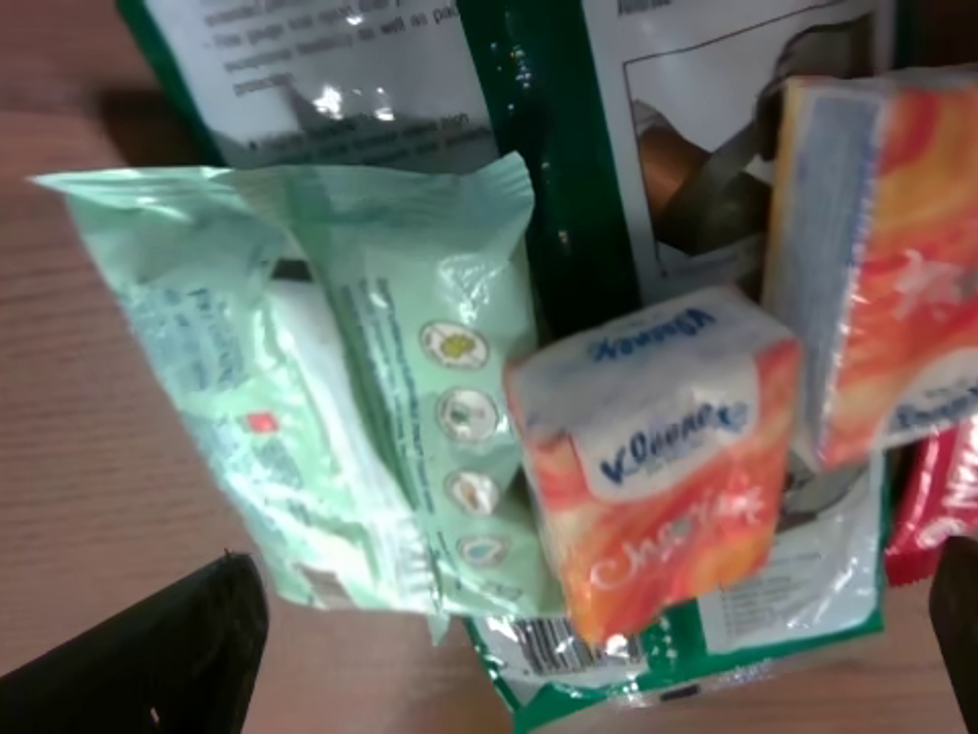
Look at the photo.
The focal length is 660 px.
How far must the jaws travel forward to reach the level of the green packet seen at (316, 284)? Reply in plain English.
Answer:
About 3 cm, forward only.
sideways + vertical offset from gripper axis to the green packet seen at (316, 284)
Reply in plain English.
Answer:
The alignment correction needed for the green packet seen at (316, 284) in the tool frame is 5 cm to the left and 4 cm up.
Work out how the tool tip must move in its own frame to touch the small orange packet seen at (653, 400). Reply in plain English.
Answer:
Move 1 cm to the right, 2 cm up and 3 cm forward.
